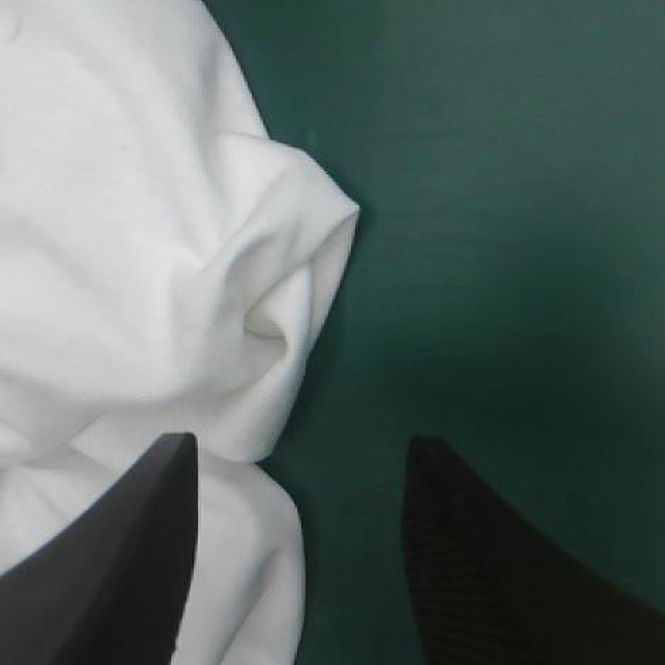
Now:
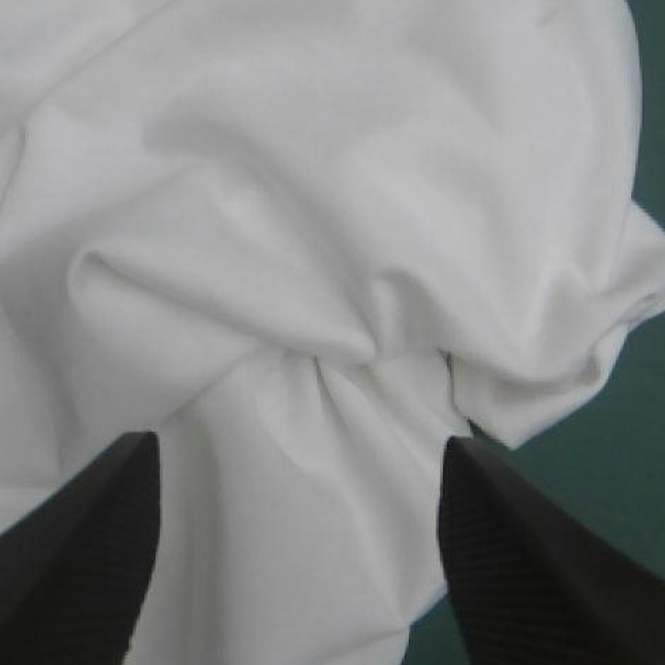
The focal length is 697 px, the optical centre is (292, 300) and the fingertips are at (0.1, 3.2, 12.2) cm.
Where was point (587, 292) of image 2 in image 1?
[200, 267]
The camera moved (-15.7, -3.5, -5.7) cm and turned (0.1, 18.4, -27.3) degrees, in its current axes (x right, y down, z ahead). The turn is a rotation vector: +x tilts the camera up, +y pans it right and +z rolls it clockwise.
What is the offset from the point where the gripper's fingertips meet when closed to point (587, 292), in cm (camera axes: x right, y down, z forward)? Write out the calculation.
In image 1: (200, 267)
Lens distortion: small
With the camera's turn undone = (200, 267) rotated by (-0.1, -18.4, 27.3) degrees = (-8, 167)
Shift in x = -8 - 587 = -595 px
Pixels from centre = -8 - 292 = -300 px
Depth = (focal length × move right - pixels from centre × move ahead) / shift = (697 × (-15.7) - (-300) × (-5.7)) / (-595) = (-10942.9 - 1710) / (-595) = -12652.9 / (-595) = 21.3 cm
Right of the camera = (x - centre x) × depth / focal length = (587 - 292) × 21.3 / 697 = 9.0 cm
Down from the camera = (y - centre y) × depth / focal length = (292 - 300) × 21.3 / 697 = -0.2 cm
From the fingertips = (right, down, depth) - fingertips = (9.0, -0.2, 21.3) - (0.1, 3.2, 12.2) = (8.9, -3.4, 9.1) cm
Between the fingers? no
